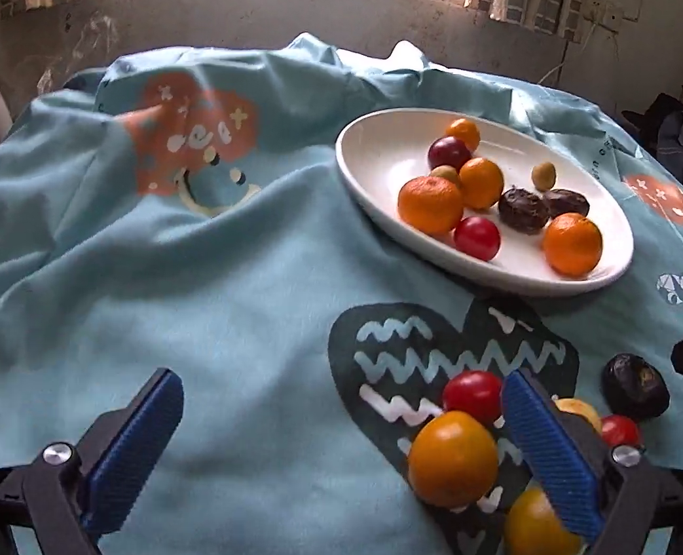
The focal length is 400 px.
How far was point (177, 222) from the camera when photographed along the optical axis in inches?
8.94

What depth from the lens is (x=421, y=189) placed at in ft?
0.819

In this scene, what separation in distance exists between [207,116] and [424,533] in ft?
1.002

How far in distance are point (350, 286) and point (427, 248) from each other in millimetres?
50

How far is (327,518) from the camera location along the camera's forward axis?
0.142m

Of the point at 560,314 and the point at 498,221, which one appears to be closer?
the point at 560,314

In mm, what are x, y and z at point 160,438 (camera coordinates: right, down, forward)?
(-49, 44, 96)

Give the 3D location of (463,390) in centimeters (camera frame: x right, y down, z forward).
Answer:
(5.6, 5.2, 17.2)

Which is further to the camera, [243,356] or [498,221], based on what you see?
[498,221]

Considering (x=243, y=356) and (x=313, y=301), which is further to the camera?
(x=313, y=301)

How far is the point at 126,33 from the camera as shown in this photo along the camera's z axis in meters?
0.834

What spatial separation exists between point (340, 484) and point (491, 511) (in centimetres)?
7.0

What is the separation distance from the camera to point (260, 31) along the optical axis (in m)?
0.906

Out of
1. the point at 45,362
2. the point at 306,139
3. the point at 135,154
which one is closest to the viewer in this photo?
the point at 45,362

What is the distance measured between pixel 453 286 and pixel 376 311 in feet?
0.151

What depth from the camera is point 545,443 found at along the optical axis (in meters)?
0.086

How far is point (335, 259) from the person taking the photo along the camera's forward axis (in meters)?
0.250

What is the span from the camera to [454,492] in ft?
0.446

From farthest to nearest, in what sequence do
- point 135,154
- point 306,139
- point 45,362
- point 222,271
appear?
1. point 306,139
2. point 135,154
3. point 222,271
4. point 45,362

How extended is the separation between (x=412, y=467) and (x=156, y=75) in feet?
1.126

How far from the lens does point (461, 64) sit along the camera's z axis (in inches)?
40.04

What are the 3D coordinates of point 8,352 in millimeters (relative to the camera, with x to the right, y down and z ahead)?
(-176, 43, 156)

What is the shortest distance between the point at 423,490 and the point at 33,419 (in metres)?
0.178
